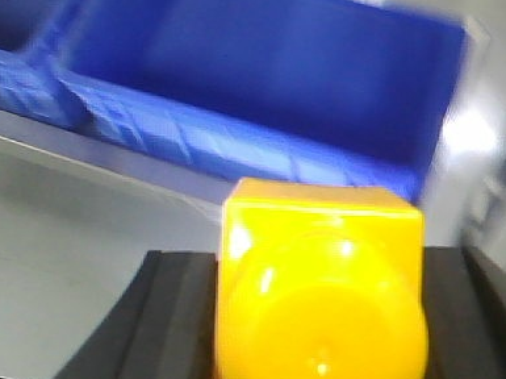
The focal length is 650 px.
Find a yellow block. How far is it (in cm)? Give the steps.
Location: (321, 338)
Edge pixels: (215, 319), (424, 328)
Size in the image = sqrt((424 - 215)^2 + (328 - 319)^2) = 209 px
True size ≈ 3.0 cm
Distance from the camera = focal length * true size / size in the image = 650 * 3.0 / 209 = 9.3 cm
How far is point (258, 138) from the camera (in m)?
0.68
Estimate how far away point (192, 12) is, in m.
0.90
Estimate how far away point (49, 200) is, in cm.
112.8
